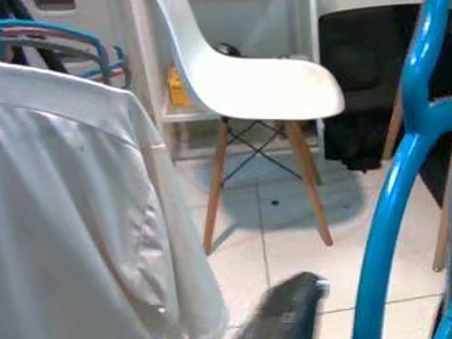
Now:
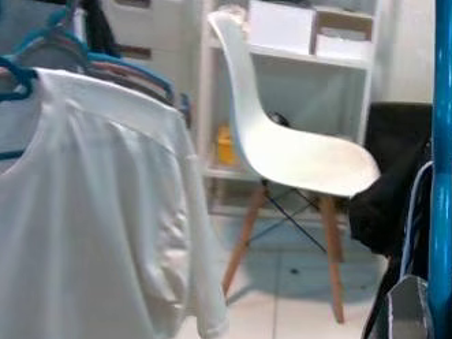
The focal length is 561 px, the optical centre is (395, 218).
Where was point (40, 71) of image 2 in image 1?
out of view
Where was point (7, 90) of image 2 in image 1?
out of view
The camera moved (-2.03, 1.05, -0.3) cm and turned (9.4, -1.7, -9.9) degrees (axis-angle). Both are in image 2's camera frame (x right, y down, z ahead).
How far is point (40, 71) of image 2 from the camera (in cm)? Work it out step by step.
Match in image 1: out of view, so can't triangulate
Depth ≈ 45.8 cm
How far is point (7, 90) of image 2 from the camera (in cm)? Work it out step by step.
Match in image 1: out of view, so can't triangulate
Depth ≈ 45.9 cm
